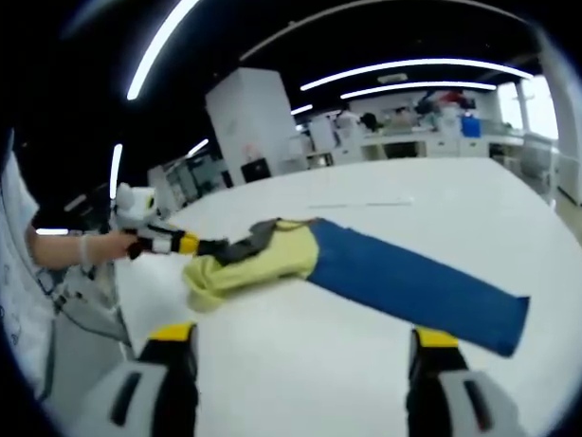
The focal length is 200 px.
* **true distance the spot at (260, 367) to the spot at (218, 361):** 0.06 metres.
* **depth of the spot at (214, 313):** 0.28 metres.
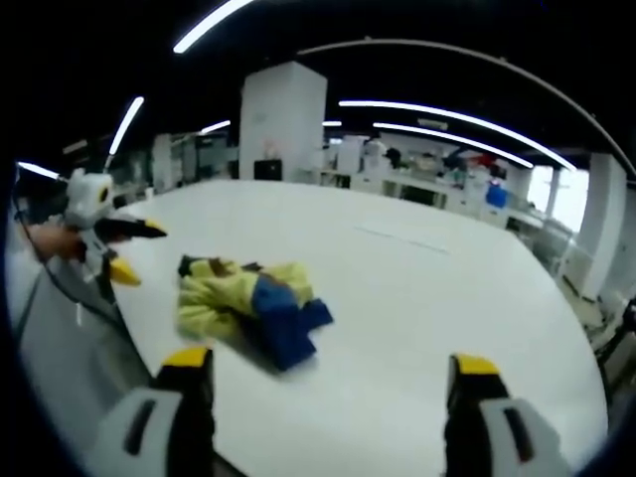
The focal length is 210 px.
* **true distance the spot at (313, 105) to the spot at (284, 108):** 0.65 metres.
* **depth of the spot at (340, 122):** 5.30 metres.
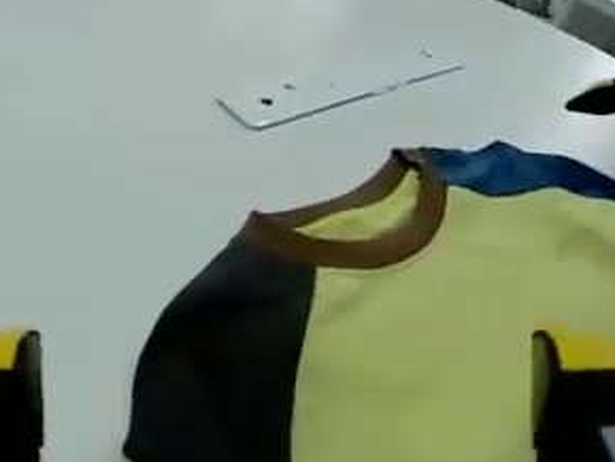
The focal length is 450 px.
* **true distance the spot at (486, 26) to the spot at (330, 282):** 0.59 metres.
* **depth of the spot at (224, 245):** 0.24 metres.
